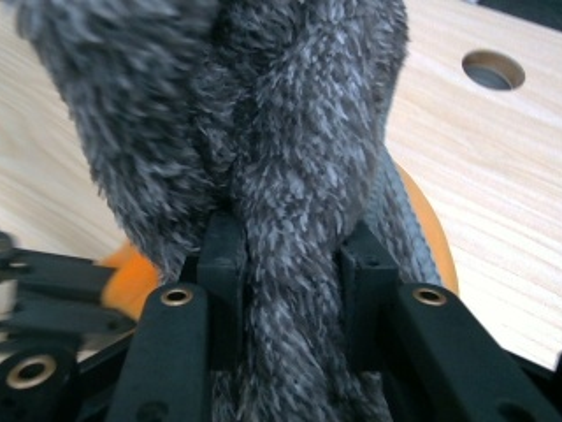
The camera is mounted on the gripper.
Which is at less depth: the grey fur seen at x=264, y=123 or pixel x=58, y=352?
Pixel x=58, y=352.
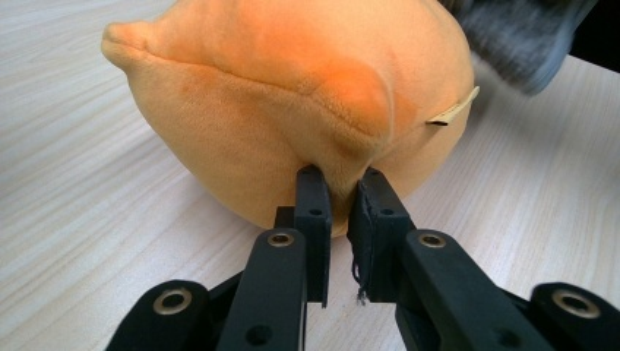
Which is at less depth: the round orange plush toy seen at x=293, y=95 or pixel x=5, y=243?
The round orange plush toy seen at x=293, y=95.
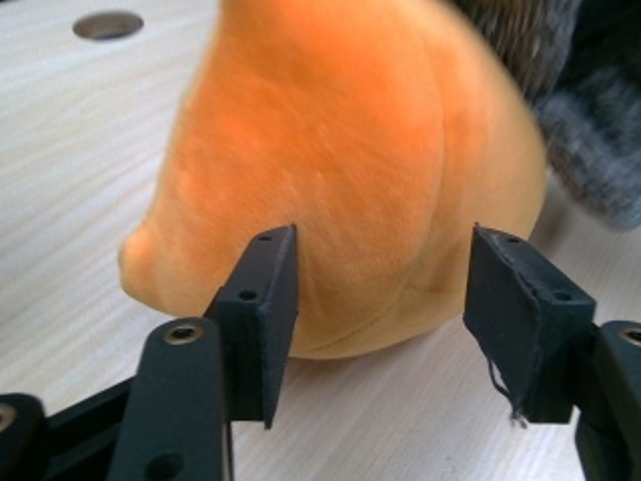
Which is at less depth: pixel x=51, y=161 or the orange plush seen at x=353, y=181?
The orange plush seen at x=353, y=181.
